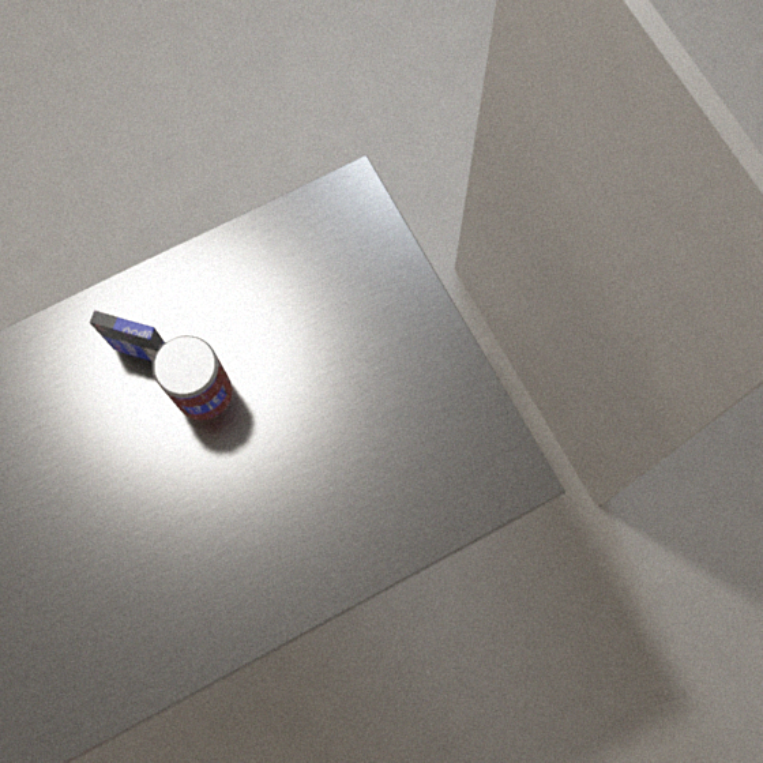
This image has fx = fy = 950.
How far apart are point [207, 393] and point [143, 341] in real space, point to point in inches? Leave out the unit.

4.0

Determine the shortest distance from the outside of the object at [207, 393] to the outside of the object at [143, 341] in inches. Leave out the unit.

0.7

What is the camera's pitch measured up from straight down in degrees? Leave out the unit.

17

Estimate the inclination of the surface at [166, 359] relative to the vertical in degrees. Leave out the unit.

90

